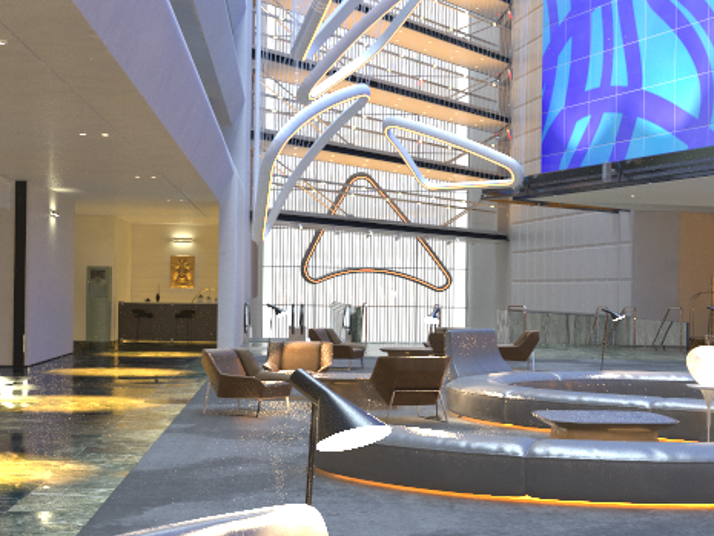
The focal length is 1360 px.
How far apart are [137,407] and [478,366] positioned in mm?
4505

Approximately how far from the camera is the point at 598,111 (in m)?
37.6

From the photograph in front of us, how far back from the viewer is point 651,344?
138ft

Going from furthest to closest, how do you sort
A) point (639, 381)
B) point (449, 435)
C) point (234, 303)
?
1. point (234, 303)
2. point (639, 381)
3. point (449, 435)

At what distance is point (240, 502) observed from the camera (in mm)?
9396

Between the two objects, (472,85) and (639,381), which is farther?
(472,85)

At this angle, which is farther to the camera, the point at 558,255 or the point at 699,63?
the point at 558,255

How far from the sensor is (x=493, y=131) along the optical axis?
6266 centimetres

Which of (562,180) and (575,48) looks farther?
(575,48)

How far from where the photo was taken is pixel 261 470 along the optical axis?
36.4 feet

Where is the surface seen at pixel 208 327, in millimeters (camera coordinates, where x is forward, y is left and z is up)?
(37518, 4125, -1658)

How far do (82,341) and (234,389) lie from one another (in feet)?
71.1

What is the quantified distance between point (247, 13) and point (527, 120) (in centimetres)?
2131

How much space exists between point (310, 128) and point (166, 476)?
35.9 metres

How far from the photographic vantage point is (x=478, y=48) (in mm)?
57051

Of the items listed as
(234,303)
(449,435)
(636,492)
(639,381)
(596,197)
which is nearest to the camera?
(636,492)

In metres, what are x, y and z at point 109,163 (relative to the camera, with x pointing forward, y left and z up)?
(21.53, 3.93, 1.66)

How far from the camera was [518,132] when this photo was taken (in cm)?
5826

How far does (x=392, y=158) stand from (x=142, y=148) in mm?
32049

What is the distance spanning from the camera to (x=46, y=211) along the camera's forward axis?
87.7ft

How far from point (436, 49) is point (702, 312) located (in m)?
16.6

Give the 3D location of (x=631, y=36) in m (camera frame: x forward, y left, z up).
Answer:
(36.07, -7.20, 6.08)

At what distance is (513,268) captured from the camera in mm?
58588
